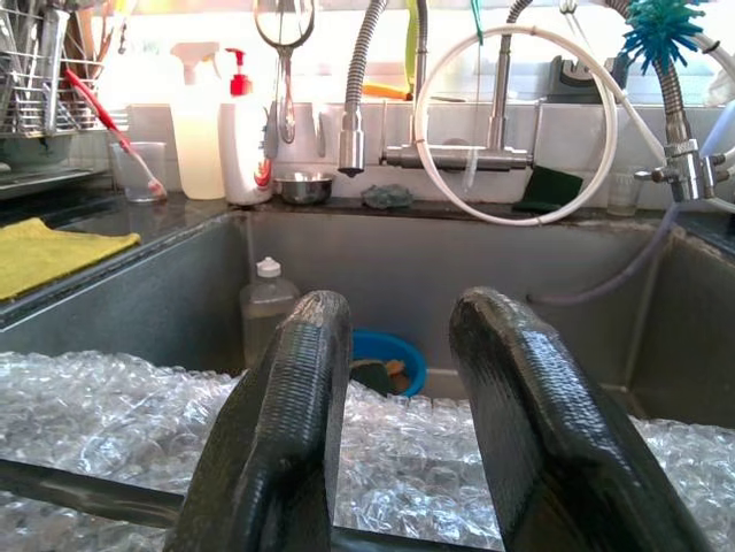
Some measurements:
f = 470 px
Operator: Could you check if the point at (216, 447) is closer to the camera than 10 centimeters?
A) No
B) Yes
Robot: B
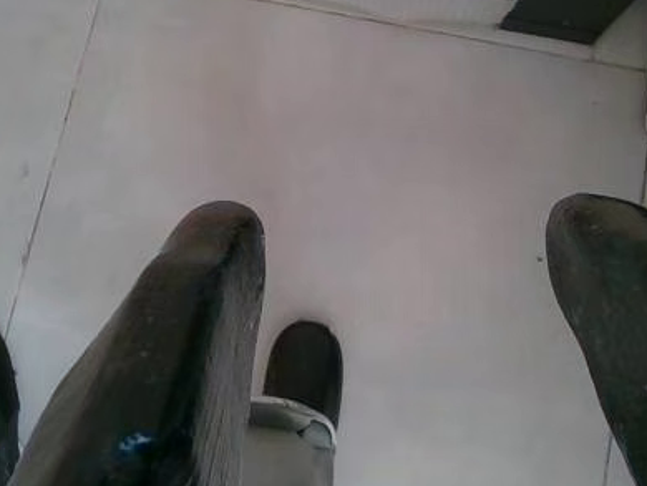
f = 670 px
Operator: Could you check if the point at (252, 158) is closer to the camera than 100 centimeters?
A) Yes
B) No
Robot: A
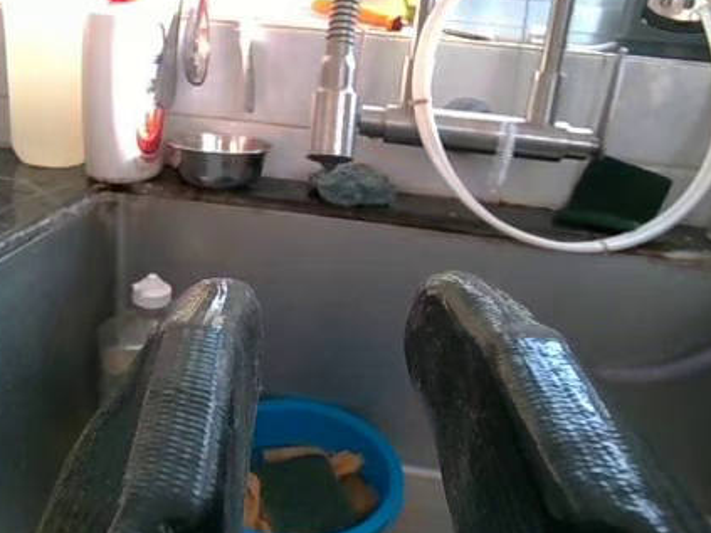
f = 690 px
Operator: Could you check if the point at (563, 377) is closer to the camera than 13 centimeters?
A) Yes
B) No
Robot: A
